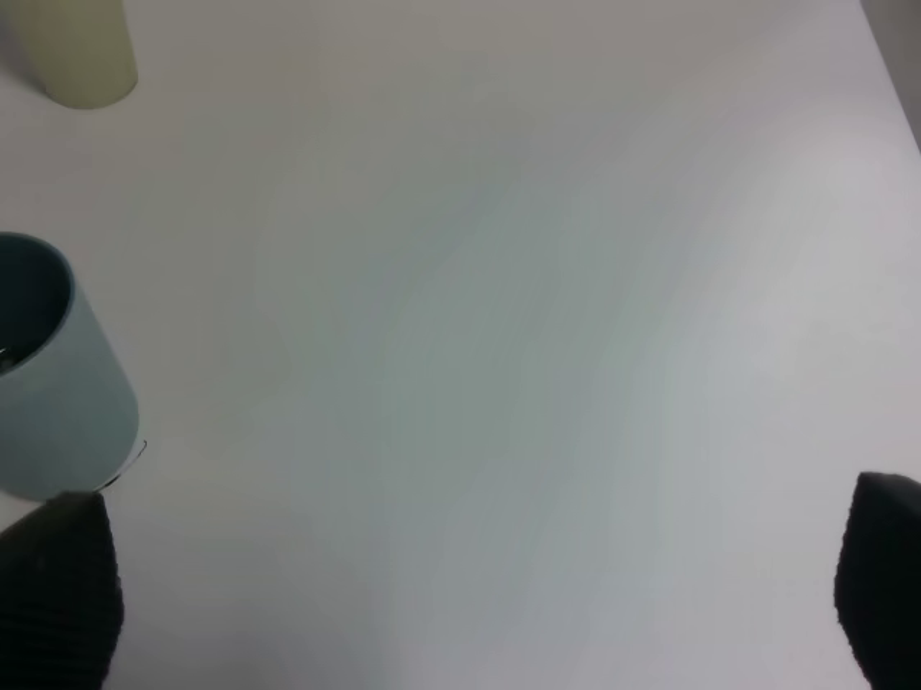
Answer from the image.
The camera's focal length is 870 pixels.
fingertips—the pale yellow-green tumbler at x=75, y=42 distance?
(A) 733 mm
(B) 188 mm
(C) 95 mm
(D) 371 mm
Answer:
(D) 371 mm
